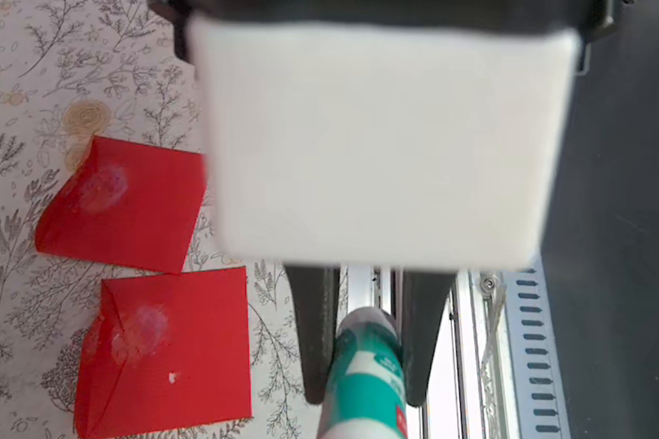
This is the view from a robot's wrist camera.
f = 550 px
Q: Is the red envelope seen at <122, 214>'s width under 50 millimeters?
(A) No
(B) Yes
A: (A)
